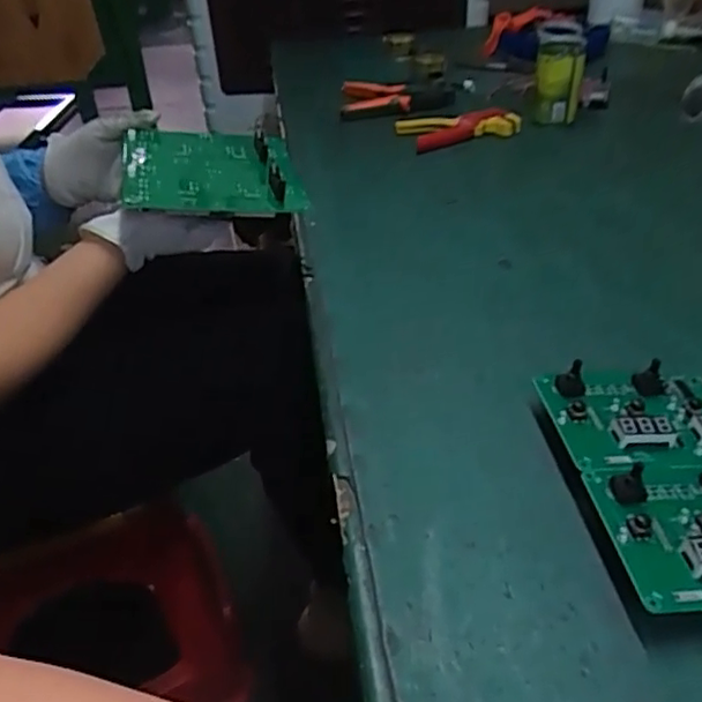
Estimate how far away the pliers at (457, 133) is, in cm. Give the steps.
Edges: (396, 133), (520, 117)
Actual size across the line of sight ≈ 17.9 cm
Size in pixels = √((520 − 396)² + (133 − 117)²) = 125 px
Focal length ≈ 700 px
Distance from the camera = focal length × actual size ÷ size in pixels = 700 × 17.9 ÷ 125 = 100.2 cm
